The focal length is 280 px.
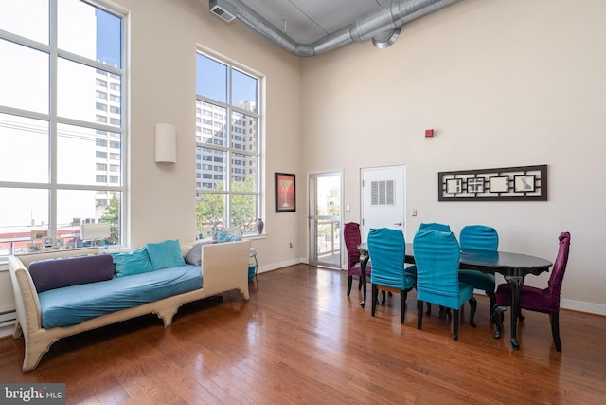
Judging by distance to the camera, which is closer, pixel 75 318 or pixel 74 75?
pixel 75 318

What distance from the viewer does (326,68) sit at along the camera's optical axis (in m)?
6.07

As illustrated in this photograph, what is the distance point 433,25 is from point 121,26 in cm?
482

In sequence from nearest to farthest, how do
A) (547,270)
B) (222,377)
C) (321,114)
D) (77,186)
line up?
(222,377), (547,270), (77,186), (321,114)

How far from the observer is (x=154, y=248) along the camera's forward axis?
376 centimetres

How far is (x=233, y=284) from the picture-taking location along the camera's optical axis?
3.85m

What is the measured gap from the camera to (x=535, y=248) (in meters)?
3.83

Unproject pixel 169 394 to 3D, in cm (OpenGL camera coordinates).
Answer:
(-98, -140, -202)

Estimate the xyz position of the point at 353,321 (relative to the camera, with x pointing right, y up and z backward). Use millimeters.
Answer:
(596, -1393, -3240)

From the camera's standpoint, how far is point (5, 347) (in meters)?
2.67

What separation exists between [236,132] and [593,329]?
5.75 metres

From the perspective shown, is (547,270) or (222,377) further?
(547,270)

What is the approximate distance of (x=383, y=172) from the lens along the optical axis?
17.1 ft

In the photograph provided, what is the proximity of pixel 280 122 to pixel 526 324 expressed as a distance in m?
5.24

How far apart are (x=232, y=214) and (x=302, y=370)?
3.43 meters

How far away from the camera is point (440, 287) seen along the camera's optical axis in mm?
2881

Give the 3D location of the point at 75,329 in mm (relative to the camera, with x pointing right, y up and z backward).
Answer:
(-2084, -1161, -2520)

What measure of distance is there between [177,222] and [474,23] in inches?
219

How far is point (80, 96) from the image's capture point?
3.54m

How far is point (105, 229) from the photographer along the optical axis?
3396 millimetres

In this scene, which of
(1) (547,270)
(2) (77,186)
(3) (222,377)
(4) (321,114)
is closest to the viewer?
(3) (222,377)

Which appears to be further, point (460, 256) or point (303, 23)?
point (303, 23)

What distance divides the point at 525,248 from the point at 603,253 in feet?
2.51
